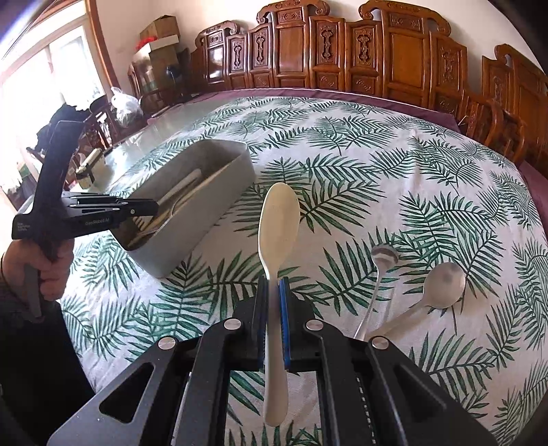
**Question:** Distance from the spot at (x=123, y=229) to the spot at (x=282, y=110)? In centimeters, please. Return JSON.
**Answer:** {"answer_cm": 46.9}

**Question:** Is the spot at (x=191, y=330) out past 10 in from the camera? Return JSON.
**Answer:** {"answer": false}

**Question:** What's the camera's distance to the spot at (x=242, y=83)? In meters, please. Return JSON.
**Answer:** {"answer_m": 1.286}

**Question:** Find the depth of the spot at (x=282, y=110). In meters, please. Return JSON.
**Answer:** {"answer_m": 0.496}

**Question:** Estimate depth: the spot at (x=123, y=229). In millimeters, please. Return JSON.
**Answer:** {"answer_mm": 244}

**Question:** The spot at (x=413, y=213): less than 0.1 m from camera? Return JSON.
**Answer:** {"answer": false}

